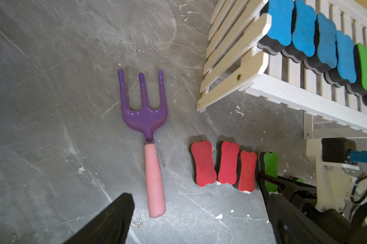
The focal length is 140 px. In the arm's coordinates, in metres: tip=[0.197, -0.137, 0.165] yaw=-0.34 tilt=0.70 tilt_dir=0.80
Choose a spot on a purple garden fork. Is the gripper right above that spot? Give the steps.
Purple garden fork: pixel (152, 156)
Where the gripper would land: (166, 166)
Gap right in the image ≈ -0.025 m
Gap up in the image ≈ 0.019 m
Image right, in the arm's axes = (cos(yaw), sin(yaw)) = (cos(-0.34), sin(-0.34)) = (0.943, -0.333)
Image up, in the arm's axes = (-sin(yaw), cos(yaw)) = (0.333, 0.943)
Move = gap right × image right + gap up × image up = -0.025 × (0.943, -0.333) + 0.019 × (0.333, 0.943) = (-0.017, 0.026) m
New position = tip + move = (0.197, -0.137) + (-0.017, 0.026) = (0.180, -0.111) m
Length of the move = √((-0.017)² + 0.026²) = 0.031 m
Lined up (within 0.02 m)? 0.031 ≥ 0.02, so no
